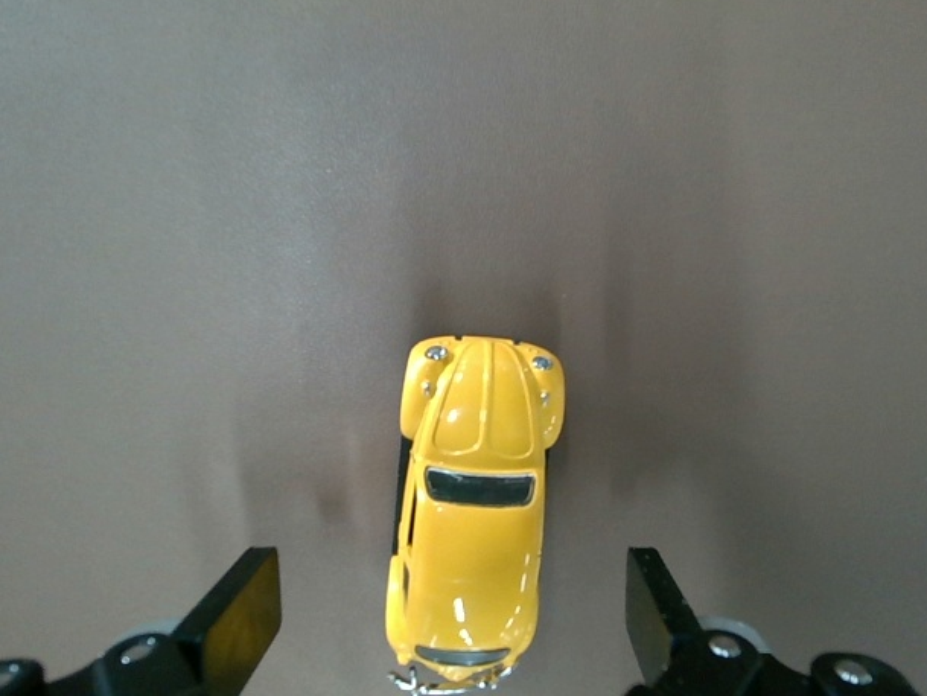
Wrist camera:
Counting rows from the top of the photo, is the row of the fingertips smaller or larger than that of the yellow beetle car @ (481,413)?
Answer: larger
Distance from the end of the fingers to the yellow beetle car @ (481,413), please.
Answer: roughly 4.5 cm
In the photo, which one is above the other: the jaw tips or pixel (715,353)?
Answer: pixel (715,353)
